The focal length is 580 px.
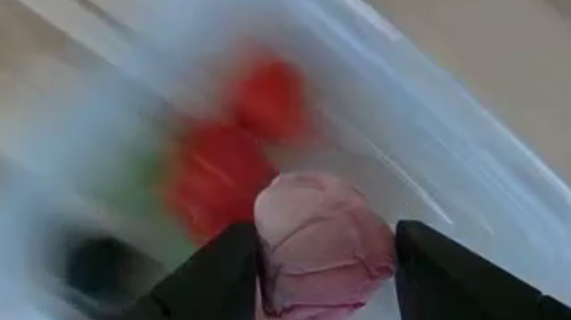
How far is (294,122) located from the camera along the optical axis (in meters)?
0.186

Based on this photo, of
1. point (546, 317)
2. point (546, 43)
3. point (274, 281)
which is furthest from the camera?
point (546, 43)

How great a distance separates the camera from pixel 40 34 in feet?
0.614

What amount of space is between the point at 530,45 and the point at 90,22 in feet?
0.459

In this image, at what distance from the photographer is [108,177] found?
191 millimetres

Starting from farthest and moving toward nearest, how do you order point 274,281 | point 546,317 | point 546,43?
point 546,43
point 274,281
point 546,317

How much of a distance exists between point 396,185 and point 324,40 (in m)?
0.051

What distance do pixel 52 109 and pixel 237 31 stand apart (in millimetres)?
66

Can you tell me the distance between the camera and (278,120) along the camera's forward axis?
0.609 ft

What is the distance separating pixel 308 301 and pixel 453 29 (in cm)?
11.2

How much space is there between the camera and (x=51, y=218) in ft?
0.632

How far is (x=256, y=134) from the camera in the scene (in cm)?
18.7

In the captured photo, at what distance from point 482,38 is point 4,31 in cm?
15.3

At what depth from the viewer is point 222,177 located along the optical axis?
7.43 inches

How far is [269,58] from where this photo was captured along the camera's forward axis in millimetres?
184

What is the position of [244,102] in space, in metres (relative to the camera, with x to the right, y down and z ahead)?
(-0.013, -0.018, 0.185)

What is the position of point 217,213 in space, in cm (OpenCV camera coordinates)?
(-2.2, 1.7, 19.0)

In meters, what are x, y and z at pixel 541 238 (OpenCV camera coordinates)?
(0.082, 0.025, 0.186)

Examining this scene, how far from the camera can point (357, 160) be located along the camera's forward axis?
0.610ft

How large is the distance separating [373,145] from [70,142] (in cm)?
9.9

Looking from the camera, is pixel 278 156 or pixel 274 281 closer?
pixel 274 281

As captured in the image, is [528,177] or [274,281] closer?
[274,281]

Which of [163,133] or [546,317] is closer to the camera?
[546,317]
